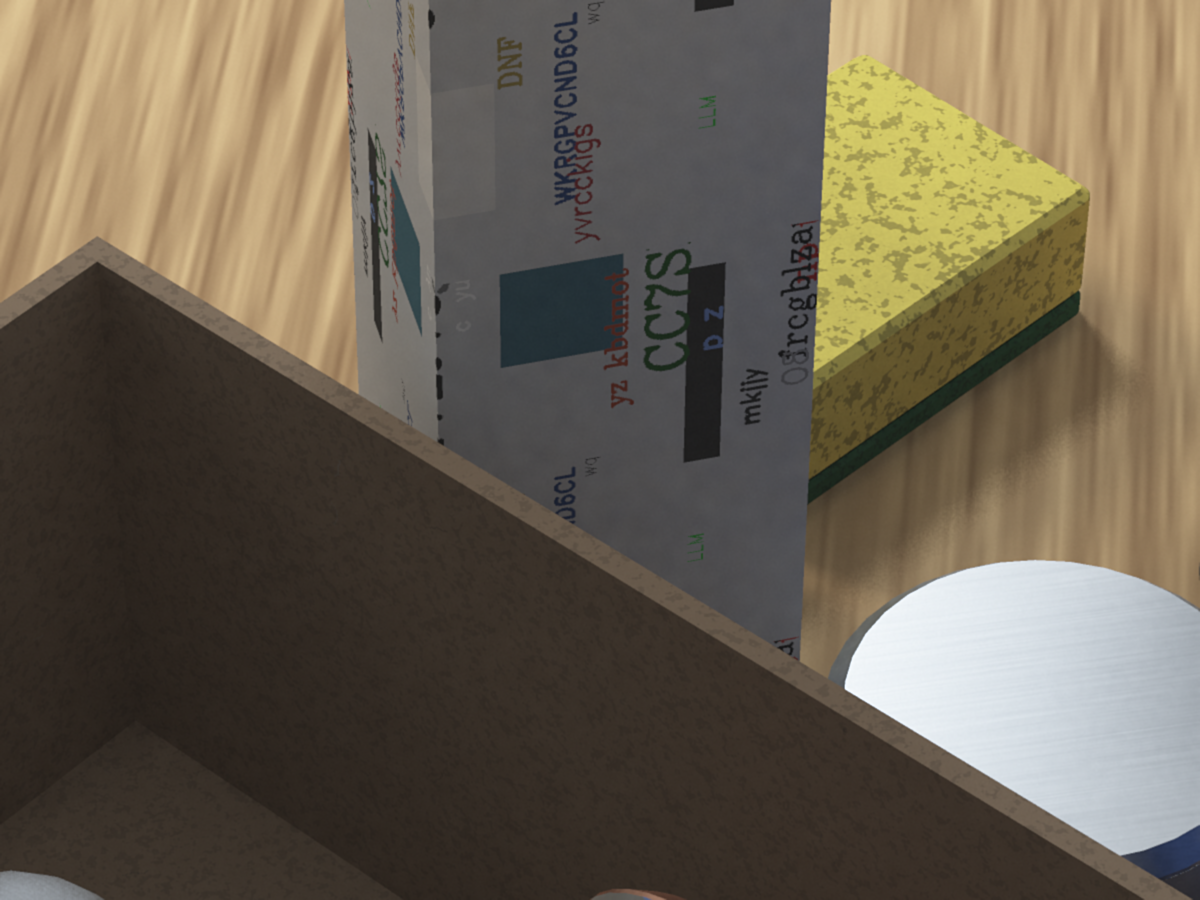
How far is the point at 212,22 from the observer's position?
1.12 meters

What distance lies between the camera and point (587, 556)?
0.82 metres

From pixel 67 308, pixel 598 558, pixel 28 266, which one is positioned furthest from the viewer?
pixel 28 266

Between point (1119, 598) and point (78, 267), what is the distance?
209mm

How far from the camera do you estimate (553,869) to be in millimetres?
881

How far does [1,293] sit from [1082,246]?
22.8 cm

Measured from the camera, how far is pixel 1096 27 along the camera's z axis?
1.12 meters

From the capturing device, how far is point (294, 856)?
36.65 inches

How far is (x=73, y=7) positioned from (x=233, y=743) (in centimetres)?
24.9

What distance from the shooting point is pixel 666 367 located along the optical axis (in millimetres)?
867

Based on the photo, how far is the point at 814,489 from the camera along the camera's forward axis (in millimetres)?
1003

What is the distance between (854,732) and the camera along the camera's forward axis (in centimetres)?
79.7

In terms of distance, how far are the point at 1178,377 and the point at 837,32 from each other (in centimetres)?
13.3

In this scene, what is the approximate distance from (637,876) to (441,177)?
0.13m

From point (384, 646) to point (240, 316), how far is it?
18.2 cm

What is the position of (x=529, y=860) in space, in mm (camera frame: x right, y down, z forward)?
(-13, 73, 885)

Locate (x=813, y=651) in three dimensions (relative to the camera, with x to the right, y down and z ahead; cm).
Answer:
(4.2, 4.0, 97.5)

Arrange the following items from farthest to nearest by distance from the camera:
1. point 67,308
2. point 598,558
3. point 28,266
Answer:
point 28,266 → point 67,308 → point 598,558

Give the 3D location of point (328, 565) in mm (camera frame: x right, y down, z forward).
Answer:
(-48, 20, 878)

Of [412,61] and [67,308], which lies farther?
[67,308]

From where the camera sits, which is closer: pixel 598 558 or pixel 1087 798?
pixel 598 558

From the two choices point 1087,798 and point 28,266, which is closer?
point 1087,798

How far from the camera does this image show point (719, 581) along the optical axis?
0.91 meters
